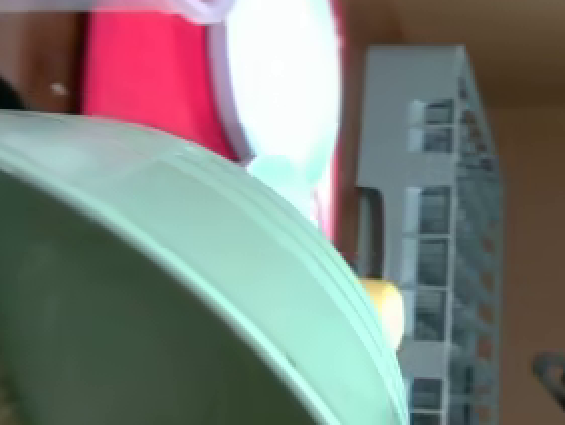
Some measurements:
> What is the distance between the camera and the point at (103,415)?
5.2in
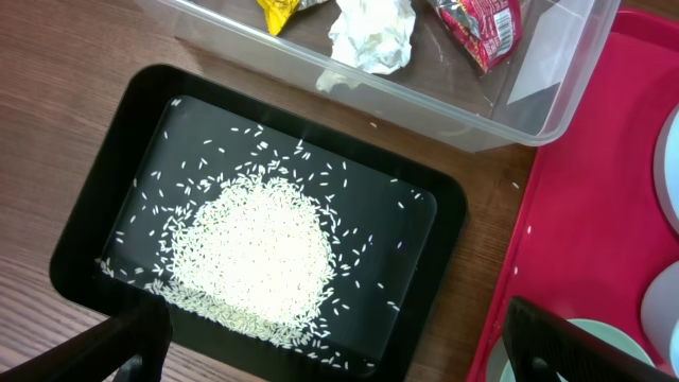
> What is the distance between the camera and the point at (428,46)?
11.8in
